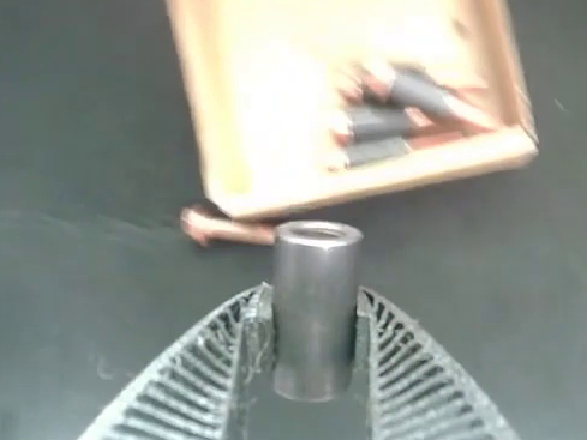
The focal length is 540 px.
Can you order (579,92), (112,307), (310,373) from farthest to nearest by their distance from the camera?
1. (112,307)
2. (579,92)
3. (310,373)

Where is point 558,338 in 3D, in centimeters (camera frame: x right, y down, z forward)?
(13.4, 6.0, 27.0)

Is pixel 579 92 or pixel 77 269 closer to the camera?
pixel 579 92

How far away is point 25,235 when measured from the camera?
355 millimetres

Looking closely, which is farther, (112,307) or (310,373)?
(112,307)

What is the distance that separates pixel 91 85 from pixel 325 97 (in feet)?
0.495

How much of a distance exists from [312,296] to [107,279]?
250 mm

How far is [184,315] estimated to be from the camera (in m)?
0.322

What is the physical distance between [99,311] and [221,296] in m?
0.079

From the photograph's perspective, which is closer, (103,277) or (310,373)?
(310,373)

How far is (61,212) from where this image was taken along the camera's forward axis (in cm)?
34.9

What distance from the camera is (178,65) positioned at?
0.335 m

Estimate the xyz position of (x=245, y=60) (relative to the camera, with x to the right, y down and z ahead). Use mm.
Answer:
(-28, -93, 319)

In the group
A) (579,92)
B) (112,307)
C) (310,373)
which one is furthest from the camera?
(112,307)

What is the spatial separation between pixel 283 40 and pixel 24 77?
0.574ft

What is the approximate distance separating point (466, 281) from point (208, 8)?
8.34 inches

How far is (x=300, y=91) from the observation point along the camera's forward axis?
31.3 centimetres

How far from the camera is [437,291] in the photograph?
0.943 feet

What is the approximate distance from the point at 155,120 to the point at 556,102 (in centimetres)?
22.7

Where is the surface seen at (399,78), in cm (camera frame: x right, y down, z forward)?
(5.7, -7.6, 28.9)

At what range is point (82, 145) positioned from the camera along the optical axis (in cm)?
34.8

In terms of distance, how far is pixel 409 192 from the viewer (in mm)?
294

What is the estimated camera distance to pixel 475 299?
0.282 m
